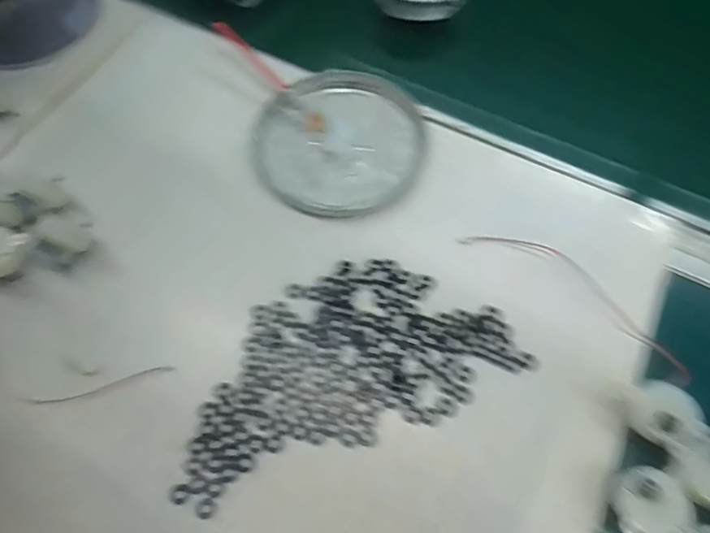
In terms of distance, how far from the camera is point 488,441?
27.5 centimetres

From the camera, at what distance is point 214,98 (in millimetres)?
468

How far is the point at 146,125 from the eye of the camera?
0.45 metres

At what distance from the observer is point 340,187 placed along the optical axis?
36.0 centimetres

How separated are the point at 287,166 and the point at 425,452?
226 millimetres

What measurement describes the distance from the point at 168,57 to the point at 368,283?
10.84 inches

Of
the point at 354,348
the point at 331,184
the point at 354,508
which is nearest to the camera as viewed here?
the point at 354,508

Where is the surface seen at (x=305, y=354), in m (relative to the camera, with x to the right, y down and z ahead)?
(-0.031, 0.055, 0.299)

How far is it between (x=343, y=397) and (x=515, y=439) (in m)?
0.10

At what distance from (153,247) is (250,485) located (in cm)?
35.2

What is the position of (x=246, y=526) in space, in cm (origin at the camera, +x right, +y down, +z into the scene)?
(-5.9, 14.0, 25.8)

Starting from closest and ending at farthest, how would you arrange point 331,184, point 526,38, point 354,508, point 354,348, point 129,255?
1. point 354,508
2. point 354,348
3. point 331,184
4. point 129,255
5. point 526,38

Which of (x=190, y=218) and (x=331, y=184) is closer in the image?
(x=331, y=184)

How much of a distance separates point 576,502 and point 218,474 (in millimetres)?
198

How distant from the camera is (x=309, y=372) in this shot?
295 mm

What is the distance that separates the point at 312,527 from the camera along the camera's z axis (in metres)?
0.26

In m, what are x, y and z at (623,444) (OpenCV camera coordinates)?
(0.155, 0.103, 0.275)

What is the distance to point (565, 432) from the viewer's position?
0.28m

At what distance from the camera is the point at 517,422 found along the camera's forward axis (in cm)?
28.0

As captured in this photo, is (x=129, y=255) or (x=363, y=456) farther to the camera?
(x=129, y=255)

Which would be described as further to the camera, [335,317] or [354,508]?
[335,317]

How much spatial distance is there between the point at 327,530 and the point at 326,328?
11.4 centimetres

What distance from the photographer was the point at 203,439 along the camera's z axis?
0.910 feet
